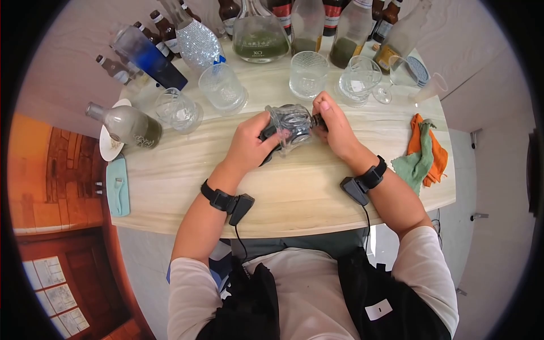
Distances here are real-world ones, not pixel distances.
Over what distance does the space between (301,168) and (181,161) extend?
299 millimetres

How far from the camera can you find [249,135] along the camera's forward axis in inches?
11.26

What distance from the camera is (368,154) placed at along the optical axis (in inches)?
12.26

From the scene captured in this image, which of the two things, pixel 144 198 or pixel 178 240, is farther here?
pixel 144 198

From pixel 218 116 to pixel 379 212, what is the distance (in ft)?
1.44

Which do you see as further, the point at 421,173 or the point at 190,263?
the point at 421,173

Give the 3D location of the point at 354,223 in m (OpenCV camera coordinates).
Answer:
(0.181, 0.113, 0.355)

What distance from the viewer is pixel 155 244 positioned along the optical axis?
108.4cm

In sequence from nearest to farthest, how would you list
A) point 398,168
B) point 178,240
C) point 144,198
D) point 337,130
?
point 337,130, point 178,240, point 398,168, point 144,198

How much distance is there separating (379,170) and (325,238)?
27.5cm

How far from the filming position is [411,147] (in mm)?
340

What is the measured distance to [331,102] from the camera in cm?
29.0

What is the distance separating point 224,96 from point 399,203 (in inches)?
16.86

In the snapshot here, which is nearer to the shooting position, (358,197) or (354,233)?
(358,197)

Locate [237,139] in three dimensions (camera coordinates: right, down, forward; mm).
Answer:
(-64, -58, 299)

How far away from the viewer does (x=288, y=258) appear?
1.438 ft

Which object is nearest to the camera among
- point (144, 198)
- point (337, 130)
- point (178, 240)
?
point (337, 130)

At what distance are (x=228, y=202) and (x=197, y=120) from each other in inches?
8.69

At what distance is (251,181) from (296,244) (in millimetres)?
243

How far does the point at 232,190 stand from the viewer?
0.34 meters

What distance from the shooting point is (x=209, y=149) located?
15.76 inches

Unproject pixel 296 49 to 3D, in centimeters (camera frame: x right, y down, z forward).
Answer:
(5.5, -30.1, 34.7)

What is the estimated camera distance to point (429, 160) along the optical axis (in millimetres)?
305
